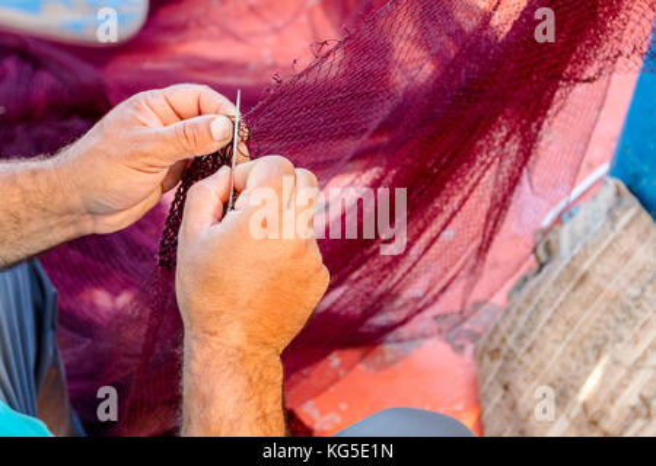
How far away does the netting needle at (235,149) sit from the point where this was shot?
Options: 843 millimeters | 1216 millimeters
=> 843 millimeters
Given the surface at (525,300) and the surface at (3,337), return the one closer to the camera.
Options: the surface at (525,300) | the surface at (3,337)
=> the surface at (3,337)
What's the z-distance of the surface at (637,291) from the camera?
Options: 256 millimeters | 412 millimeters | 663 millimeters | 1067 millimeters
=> 1067 millimeters
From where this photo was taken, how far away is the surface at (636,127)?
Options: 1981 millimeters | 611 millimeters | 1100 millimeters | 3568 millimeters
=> 1100 millimeters
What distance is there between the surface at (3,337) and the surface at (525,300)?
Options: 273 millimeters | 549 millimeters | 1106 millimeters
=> 549 millimeters
